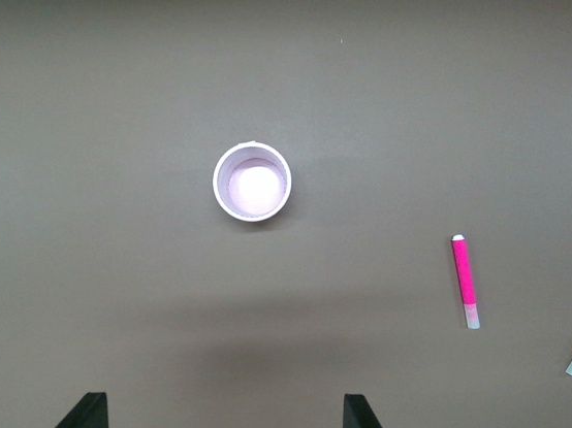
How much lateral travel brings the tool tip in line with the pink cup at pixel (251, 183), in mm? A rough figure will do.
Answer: Relative to the jaws, the side-to-side position of the pink cup at pixel (251, 183) is 9 mm right.
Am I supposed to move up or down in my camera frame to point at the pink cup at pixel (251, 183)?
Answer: For the fingers to point right at the pink cup at pixel (251, 183), the wrist-cam view says move up.
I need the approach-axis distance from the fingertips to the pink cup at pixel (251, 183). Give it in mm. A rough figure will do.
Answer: Projected onto the approach axis, the distance from the fingertips to the pink cup at pixel (251, 183) comes to 390 mm.
